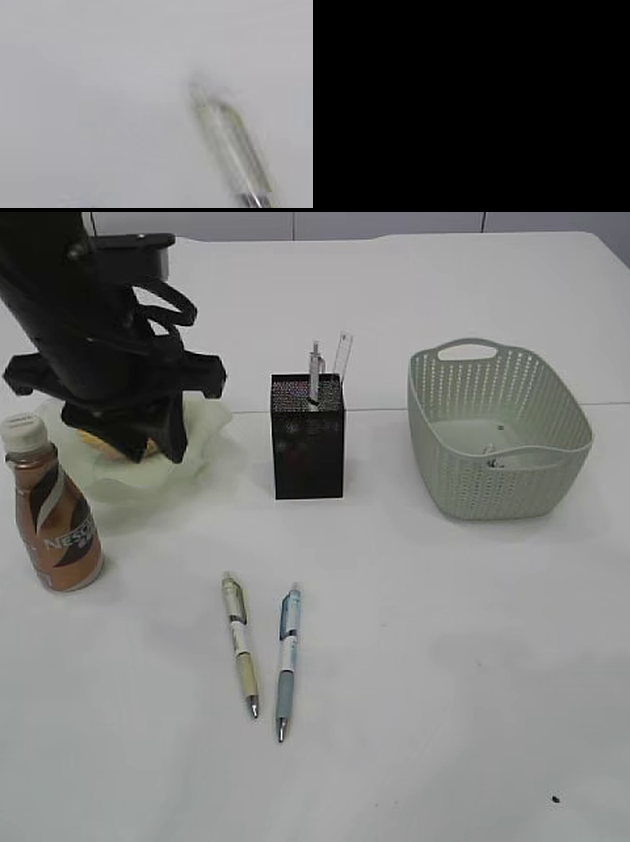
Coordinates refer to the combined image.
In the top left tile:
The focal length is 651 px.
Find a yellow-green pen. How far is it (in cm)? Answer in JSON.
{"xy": [230, 150], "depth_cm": 27.3}
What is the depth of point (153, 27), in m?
0.273
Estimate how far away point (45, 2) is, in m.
0.267
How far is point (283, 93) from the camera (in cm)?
28.1
